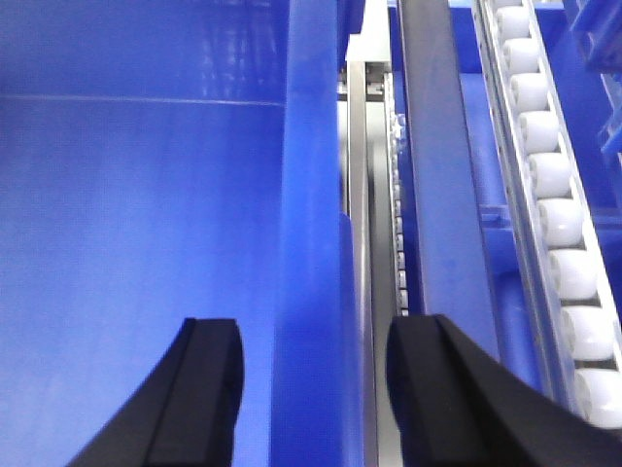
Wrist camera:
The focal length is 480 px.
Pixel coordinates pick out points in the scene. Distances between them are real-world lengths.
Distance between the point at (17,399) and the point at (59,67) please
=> approx. 19.9 centimetres
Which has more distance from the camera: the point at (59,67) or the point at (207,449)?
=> the point at (59,67)
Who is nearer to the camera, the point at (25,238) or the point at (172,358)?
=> the point at (172,358)
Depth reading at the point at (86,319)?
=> approx. 27.0 centimetres
